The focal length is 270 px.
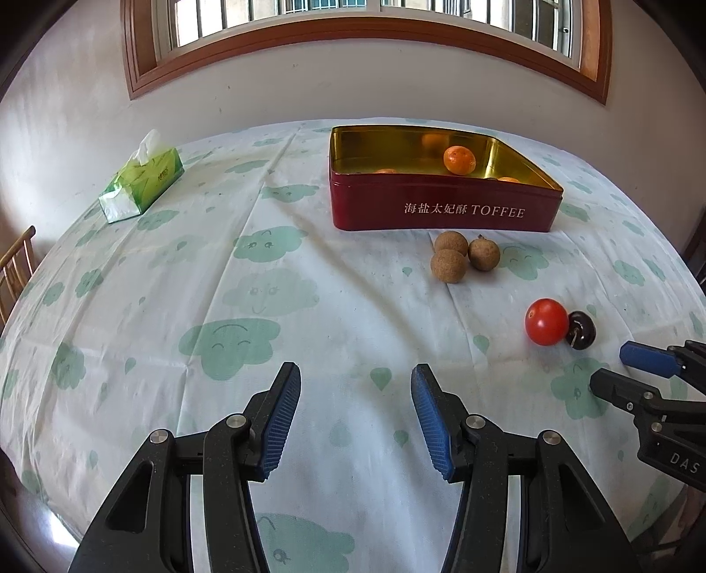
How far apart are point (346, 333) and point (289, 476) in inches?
3.40

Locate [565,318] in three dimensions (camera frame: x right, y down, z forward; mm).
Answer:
(131, 12, 131)

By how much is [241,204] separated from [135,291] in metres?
0.145

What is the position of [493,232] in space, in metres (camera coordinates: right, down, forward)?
(0.129, -0.061, 0.225)

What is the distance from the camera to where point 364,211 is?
212mm

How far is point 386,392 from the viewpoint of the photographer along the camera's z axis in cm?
13.3

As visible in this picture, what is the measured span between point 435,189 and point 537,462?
198 mm

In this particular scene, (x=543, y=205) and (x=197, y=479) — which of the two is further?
(x=543, y=205)

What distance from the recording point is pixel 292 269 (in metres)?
0.195

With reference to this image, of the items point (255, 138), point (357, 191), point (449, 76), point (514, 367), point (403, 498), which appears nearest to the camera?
point (403, 498)

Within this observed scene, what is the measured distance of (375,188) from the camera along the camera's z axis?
0.648ft

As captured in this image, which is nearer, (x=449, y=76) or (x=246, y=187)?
(x=246, y=187)

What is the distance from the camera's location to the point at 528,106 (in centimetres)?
51.9

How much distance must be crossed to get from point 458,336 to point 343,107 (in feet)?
2.251

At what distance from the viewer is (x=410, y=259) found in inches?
7.85

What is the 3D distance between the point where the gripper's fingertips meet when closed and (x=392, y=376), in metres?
0.023

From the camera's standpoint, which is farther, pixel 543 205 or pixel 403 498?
pixel 543 205

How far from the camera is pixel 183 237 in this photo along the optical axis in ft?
0.765

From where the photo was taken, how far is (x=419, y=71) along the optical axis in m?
0.499

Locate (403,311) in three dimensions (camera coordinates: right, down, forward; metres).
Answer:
(0.031, 0.008, 0.168)

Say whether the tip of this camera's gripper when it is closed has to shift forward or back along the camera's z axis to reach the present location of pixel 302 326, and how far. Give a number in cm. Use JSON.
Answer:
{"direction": "forward", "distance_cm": 3.2}

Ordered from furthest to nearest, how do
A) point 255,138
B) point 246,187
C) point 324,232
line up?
point 255,138, point 246,187, point 324,232

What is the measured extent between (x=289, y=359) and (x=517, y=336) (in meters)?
0.142

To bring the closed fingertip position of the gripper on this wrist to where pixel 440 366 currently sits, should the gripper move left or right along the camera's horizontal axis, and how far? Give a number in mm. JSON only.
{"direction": "right", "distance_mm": 47}

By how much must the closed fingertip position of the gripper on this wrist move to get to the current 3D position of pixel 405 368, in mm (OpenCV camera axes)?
(27, 3, 11)

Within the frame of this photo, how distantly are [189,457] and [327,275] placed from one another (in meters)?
0.147

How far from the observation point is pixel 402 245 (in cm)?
21.0
